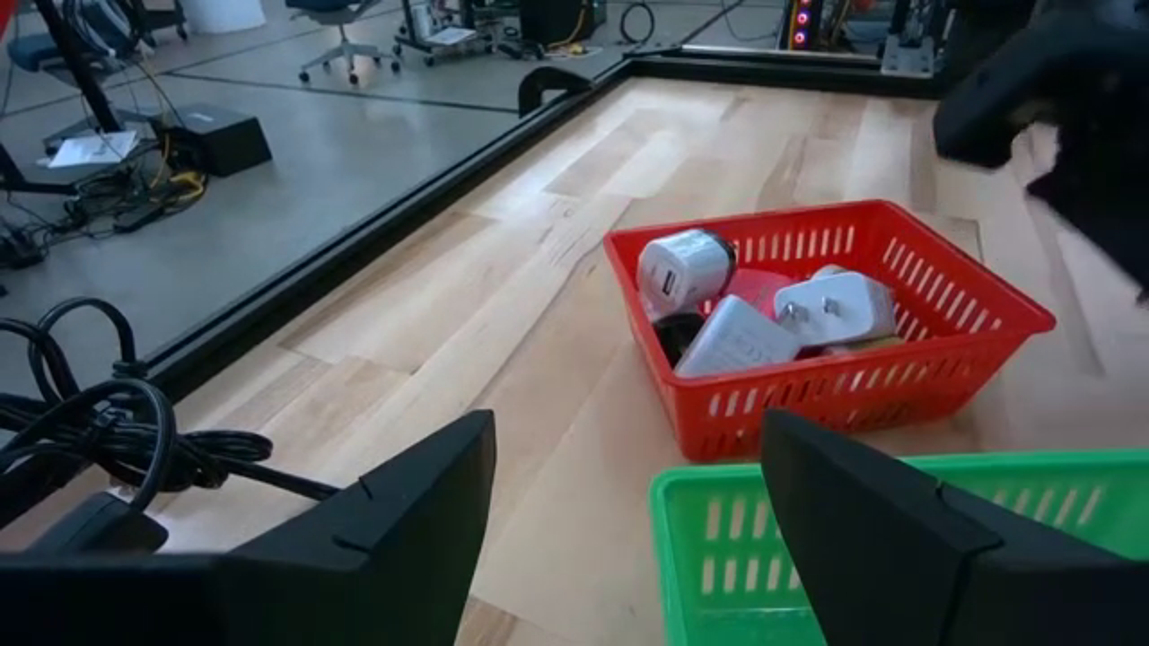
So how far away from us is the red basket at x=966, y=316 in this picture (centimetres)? about 25.1 cm
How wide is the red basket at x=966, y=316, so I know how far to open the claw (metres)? about 0.155 m
